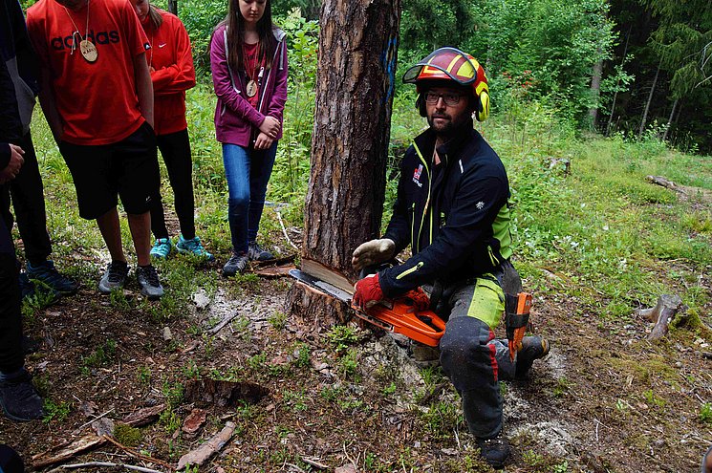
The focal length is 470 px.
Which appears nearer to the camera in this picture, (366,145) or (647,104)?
(366,145)

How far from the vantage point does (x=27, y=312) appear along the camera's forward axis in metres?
3.20

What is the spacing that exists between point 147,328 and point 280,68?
235cm

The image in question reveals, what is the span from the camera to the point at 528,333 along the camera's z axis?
3.99 meters

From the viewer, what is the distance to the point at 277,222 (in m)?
5.40

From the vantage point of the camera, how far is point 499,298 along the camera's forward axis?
2.85m

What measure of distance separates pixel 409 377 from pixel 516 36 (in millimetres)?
16653

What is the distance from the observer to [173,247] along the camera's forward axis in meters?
4.48

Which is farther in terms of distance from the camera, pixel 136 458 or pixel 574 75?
pixel 574 75

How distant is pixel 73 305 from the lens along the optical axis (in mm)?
3406

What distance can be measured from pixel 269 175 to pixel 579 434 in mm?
3102

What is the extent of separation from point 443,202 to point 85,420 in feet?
7.74

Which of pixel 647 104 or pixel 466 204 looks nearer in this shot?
pixel 466 204

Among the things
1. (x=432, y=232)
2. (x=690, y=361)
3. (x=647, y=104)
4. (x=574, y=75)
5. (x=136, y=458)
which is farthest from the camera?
(x=647, y=104)

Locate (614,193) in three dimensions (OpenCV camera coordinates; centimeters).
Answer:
(459, -76, 841)

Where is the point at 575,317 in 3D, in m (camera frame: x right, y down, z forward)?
(2.07, 0.76, 4.46)

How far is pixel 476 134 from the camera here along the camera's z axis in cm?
292

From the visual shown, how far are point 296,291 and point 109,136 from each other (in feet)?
5.53

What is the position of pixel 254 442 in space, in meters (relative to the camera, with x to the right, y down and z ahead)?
(-0.55, 1.12, 2.57)

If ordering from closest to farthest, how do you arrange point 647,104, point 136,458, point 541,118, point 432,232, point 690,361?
1. point 136,458
2. point 432,232
3. point 690,361
4. point 541,118
5. point 647,104

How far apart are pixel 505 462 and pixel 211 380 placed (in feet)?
5.75

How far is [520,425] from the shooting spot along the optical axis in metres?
2.97

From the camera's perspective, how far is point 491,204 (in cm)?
269
